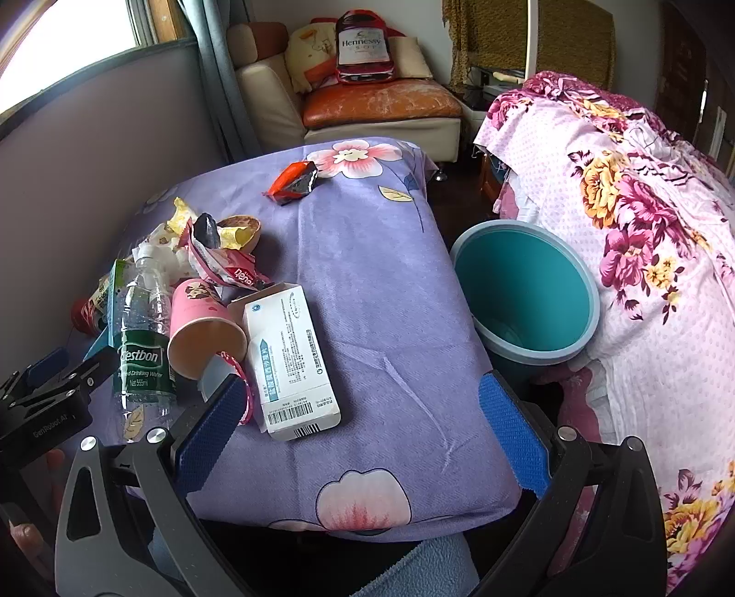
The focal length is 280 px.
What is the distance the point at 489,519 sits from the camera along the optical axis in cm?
16.0

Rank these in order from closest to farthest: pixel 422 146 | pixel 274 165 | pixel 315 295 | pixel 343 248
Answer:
pixel 315 295, pixel 343 248, pixel 274 165, pixel 422 146

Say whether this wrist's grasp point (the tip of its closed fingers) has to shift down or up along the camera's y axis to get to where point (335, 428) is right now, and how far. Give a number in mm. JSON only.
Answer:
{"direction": "down", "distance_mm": 67}

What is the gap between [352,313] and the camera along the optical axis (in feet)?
0.868

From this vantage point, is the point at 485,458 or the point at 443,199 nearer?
the point at 485,458

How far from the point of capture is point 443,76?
1225mm

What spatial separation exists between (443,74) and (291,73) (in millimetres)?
864

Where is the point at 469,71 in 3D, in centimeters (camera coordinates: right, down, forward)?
(58.2, -123.0, 110.1)

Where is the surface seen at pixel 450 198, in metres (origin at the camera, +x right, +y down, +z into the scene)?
(0.391, -0.436, 1.164)

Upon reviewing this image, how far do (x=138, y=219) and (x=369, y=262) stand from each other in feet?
1.741

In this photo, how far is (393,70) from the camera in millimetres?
993

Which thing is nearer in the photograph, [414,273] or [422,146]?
[414,273]

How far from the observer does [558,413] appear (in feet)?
1.503

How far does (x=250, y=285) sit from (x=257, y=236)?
91 millimetres

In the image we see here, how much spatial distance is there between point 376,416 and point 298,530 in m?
0.116

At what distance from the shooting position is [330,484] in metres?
0.177

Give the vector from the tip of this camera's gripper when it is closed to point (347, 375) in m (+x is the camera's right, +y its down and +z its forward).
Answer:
(-0.014, 0.030, 0.100)

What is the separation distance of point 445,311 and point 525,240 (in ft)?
0.840

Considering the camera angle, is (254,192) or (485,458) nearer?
(485,458)

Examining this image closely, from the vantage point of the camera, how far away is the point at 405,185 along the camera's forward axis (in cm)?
37.7

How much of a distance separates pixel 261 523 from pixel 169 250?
0.959 feet

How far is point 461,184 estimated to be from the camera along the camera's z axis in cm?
121.1

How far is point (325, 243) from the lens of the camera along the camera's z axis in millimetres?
326

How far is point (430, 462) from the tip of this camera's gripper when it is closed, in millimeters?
113

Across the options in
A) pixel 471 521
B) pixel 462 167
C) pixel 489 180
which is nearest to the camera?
pixel 471 521

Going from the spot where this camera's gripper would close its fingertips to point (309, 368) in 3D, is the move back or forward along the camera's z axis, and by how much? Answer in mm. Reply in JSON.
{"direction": "forward", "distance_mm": 87}

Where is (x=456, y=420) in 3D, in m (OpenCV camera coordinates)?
(0.073, 0.097, 0.197)
